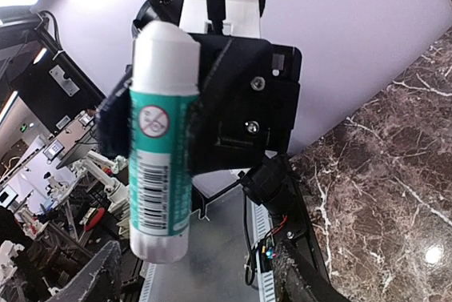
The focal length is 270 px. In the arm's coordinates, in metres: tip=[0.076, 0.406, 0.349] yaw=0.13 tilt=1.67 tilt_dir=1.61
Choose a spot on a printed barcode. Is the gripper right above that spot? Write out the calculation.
Printed barcode: pixel (153, 176)
Where the gripper would land: (197, 254)
Gap right in the image ≈ 0.009 m (measured parallel to the ground, though from here the point appears left of the landing spot)
Gap up in the image ≈ 0.006 m
Image right, in the arm's axes = (cos(yaw), sin(yaw)) = (cos(0.13), sin(0.13)) = (0.992, 0.130)
Image up, in the arm's axes = (-sin(yaw), cos(yaw)) = (-0.130, 0.992)
Move = gap right × image right + gap up × image up = 0.009 × (0.992, 0.130) + 0.006 × (-0.130, 0.992) = (0.008, 0.007) m
Goal = tip + move = (0.076, 0.406) + (0.008, 0.007) = (0.084, 0.413) m
Length of the move = √(0.008² + 0.007²) = 0.011 m
Lined up (within 0.02 m)? 0.011 < 0.02, so yes
